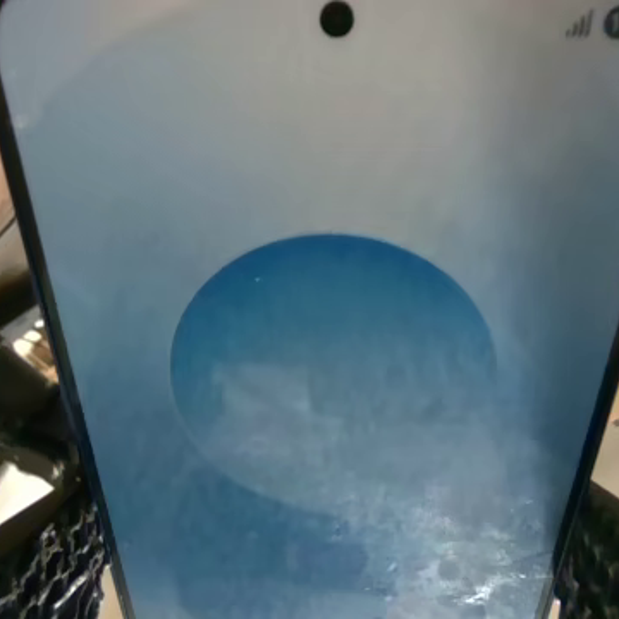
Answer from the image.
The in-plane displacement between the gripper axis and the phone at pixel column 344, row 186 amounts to 2 mm to the right and 57 mm up.
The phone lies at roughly 64 mm from the camera.
